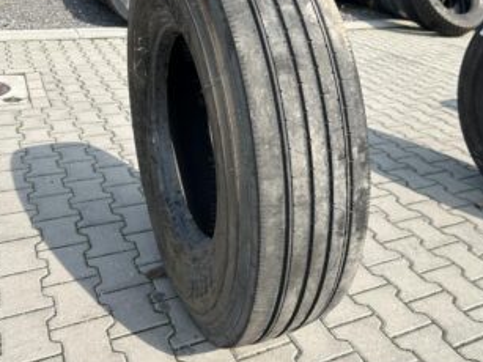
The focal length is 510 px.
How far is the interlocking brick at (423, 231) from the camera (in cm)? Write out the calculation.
Edge pixels: (397, 224), (457, 241)
Physical size ≈ 24.3 cm
Size in the image = √((457 − 397)² + (241 − 224)²) = 62 px
Distance from the camera = focal length × physical size ÷ size in the image = 510 × 24.3 ÷ 62 = 199.9 cm
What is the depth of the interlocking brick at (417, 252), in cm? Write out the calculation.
Edge pixels: (384, 244), (450, 264)
Physical size ≈ 24.8 cm
Size in the image = √((450 − 384)² + (264 − 244)²) = 69 px
Distance from the camera = focal length × physical size ÷ size in the image = 510 × 24.8 ÷ 69 = 183.3 cm
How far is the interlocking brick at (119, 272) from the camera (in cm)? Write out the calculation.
Edge pixels: (96, 290), (145, 278)
Physical size ≈ 16.0 cm
Size in the image = √((145 − 96)² + (290 − 278)²) = 50 px
Distance from the camera = focal length × physical size ÷ size in the image = 510 × 16.0 ÷ 50 = 163.2 cm
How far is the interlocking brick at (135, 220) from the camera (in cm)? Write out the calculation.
Edge pixels: (116, 212), (146, 206)
Physical size ≈ 11.7 cm
Size in the image = √((146 − 116)² + (212 − 206)²) = 31 px
Distance from the camera = focal length × physical size ÷ size in the image = 510 × 11.7 ÷ 31 = 192.5 cm
